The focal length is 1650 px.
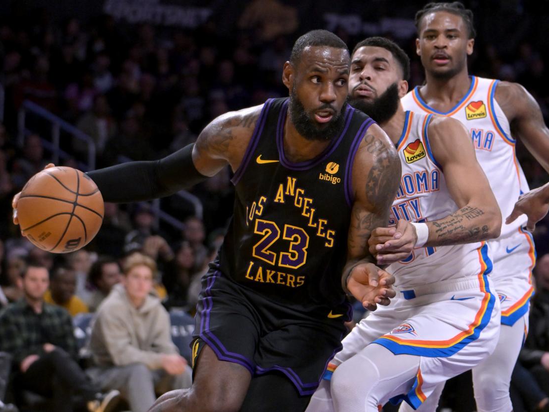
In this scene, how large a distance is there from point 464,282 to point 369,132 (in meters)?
1.05

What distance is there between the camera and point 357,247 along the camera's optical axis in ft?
24.7

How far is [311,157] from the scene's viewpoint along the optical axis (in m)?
7.72

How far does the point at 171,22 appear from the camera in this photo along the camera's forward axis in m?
29.9

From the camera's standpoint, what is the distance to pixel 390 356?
7.52 m

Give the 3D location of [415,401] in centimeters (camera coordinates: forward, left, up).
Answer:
(786, -67, -93)

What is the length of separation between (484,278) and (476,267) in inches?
2.8

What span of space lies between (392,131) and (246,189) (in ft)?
4.06

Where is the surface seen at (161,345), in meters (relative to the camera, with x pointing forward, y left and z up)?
(15.01, 1.02, -1.27)

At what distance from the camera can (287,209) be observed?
766 centimetres

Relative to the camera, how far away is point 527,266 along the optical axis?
32.1 feet

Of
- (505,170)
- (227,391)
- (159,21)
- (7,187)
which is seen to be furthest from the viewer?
(159,21)

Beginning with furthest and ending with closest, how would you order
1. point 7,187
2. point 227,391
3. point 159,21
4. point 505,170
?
point 159,21, point 7,187, point 505,170, point 227,391

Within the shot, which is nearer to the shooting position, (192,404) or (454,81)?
(192,404)

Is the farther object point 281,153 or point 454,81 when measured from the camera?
point 454,81

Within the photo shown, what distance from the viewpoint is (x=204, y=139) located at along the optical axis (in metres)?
8.05

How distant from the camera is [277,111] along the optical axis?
7.93 m

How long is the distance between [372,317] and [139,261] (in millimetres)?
6404

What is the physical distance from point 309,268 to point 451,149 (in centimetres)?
100

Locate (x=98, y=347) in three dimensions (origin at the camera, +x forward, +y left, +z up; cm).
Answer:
(1463, 156, -125)

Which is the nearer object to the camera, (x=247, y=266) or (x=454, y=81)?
(x=247, y=266)

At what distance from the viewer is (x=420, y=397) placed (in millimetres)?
7852

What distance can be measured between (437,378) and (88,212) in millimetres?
1851
